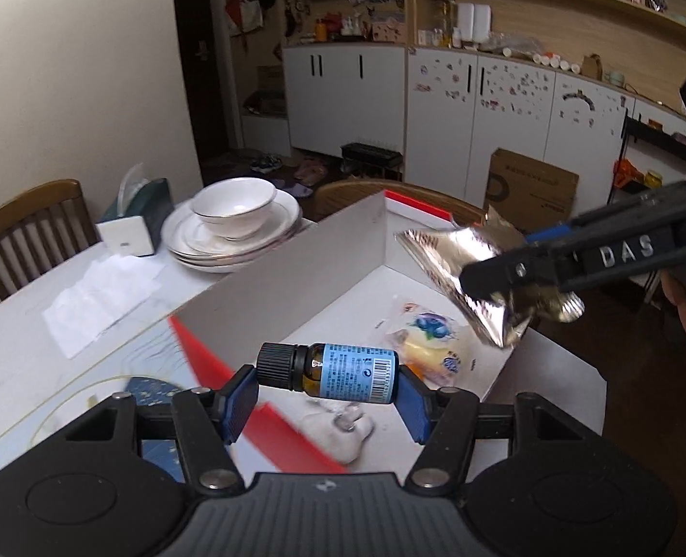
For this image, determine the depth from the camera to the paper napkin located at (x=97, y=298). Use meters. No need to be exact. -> 0.42
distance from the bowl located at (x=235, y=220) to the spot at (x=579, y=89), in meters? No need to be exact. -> 1.65
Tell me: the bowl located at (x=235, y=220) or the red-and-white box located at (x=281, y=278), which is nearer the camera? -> red-and-white box
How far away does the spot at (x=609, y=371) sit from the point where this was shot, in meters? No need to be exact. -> 1.14
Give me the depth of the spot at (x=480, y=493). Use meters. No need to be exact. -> 0.05
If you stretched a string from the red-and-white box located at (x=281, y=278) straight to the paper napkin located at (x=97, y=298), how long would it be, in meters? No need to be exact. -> 0.30
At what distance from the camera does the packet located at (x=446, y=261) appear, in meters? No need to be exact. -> 0.19
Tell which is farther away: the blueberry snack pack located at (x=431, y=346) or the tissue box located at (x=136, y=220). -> tissue box
